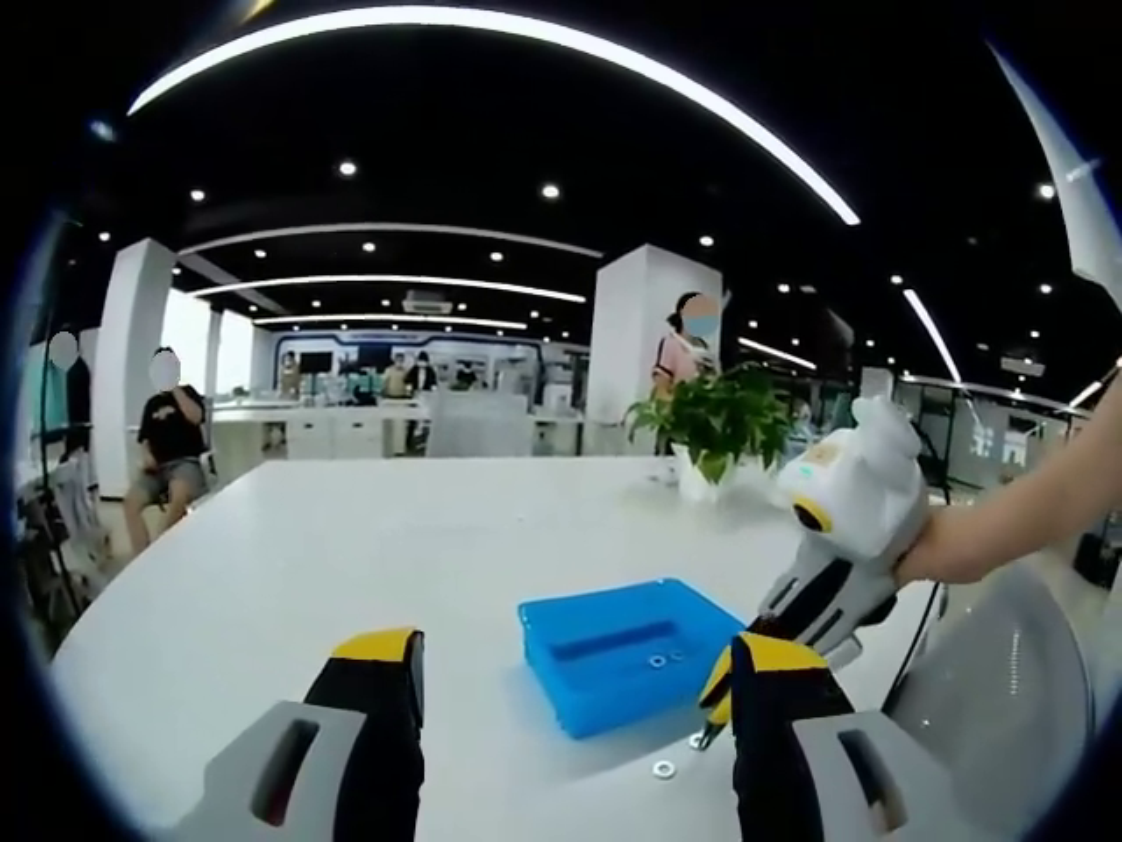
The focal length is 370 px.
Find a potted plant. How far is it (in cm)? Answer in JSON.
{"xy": [719, 420], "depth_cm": 71.2}
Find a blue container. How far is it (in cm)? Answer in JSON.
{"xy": [621, 656], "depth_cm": 30.0}
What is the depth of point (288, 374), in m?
3.723
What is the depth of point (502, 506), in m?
0.713
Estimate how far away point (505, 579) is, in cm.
43.1
